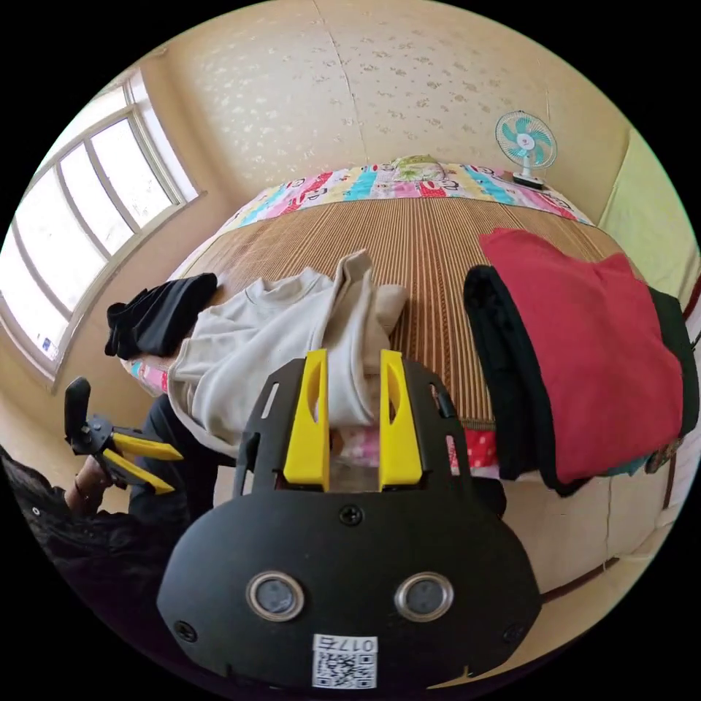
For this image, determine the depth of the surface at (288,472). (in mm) 60
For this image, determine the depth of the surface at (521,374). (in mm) 200
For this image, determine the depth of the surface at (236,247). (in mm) 670
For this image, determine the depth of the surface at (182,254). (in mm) 1080
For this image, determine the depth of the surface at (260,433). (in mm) 70
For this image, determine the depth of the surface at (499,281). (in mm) 212
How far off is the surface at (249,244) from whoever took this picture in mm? 649
